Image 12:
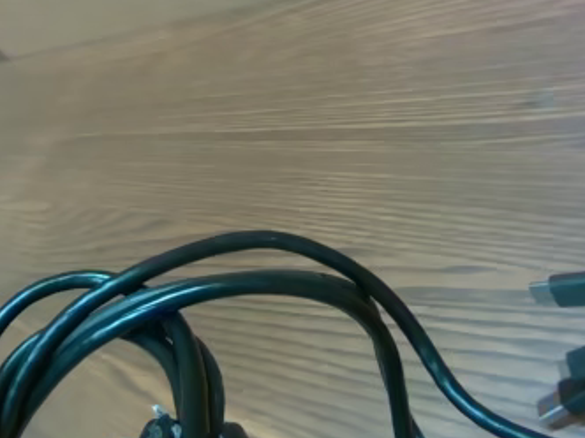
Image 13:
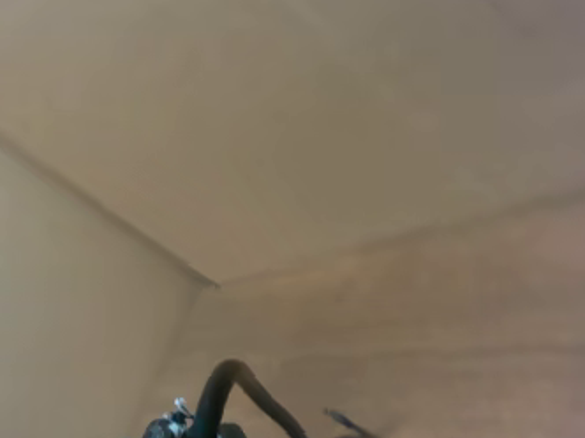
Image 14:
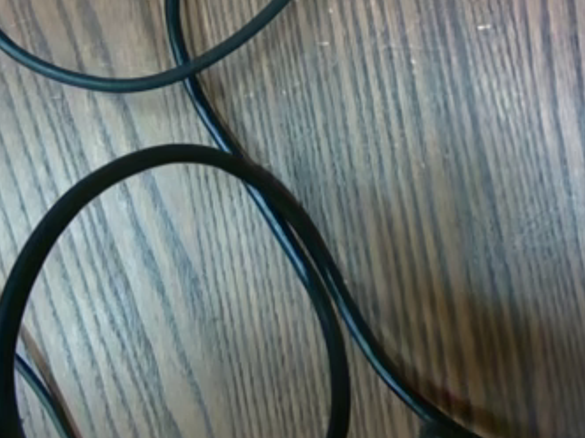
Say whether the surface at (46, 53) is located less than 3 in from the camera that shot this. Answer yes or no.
no
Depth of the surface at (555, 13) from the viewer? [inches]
6.4
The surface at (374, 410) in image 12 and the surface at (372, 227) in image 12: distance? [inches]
4.5
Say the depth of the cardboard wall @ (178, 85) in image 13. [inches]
27.0
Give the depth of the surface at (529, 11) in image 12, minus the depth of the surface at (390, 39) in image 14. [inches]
9.2
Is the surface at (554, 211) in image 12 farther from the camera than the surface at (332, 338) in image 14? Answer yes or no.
yes
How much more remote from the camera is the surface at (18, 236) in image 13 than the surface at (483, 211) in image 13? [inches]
14.0
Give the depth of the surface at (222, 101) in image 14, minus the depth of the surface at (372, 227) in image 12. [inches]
-7.3
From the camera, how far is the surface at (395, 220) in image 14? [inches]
6.7
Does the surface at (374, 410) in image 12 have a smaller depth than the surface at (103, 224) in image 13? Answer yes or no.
yes
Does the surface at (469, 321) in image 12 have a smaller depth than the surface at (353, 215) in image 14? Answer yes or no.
no
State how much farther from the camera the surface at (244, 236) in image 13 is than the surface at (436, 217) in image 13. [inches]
9.6
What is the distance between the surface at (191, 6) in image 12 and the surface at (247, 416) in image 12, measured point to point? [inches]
18.6
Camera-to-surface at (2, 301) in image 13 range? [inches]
38.7
